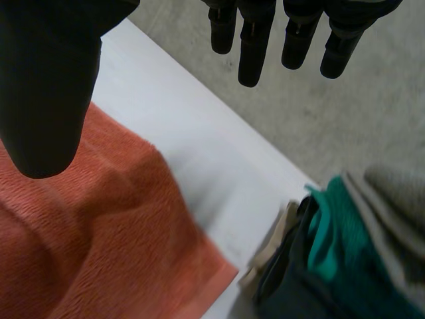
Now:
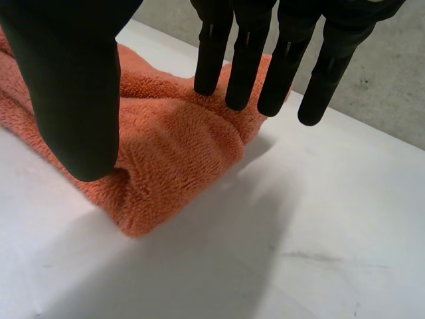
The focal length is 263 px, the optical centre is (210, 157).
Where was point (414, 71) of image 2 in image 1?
[266, 65]
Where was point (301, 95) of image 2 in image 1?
[175, 62]
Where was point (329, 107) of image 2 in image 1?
[197, 80]
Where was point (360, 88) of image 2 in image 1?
[225, 69]
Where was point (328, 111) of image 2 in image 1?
[193, 83]
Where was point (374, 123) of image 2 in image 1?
[231, 104]
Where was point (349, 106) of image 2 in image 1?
[214, 83]
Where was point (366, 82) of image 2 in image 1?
[230, 64]
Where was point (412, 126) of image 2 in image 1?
[257, 114]
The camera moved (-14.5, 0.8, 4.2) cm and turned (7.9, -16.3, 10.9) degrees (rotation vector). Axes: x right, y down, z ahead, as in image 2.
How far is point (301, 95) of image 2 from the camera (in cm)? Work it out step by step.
In image 1: (175, 62)
Lens distortion: small
With the camera's turn undone = (175, 62) rotated by (-7.9, 16.3, -10.9) degrees = (237, 103)
Shift in x = 237 − 301 = -64 px
Pixels from centre = 237 − 210 = 27 px
Depth = (focal length × move right − pixels from centre × move ahead) ÷ shift = (263 × (-14.5) − 27 × 4.2) ÷ (-64) = (-3813.5 − 113.4) ÷ (-64) = -3926.9 ÷ (-64) = 61.4 cm
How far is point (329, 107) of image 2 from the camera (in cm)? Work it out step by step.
In image 1: (197, 80)
Lens distortion: small
With the camera's turn undone = (197, 80) rotated by (-7.9, 16.3, -10.9) degrees = (261, 114)
Shift in x = 261 − 329 = -68 px
Pixels from centre = 261 − 210 = 51 px
Depth = (focal length × move right − pixels from centre × move ahead) ÷ shift = (263 × (-14.5) − 51 × 4.2) ÷ (-68) = (-3813.5 − 214.2) ÷ (-68) = -4027.7 ÷ (-68) = 59.2 cm
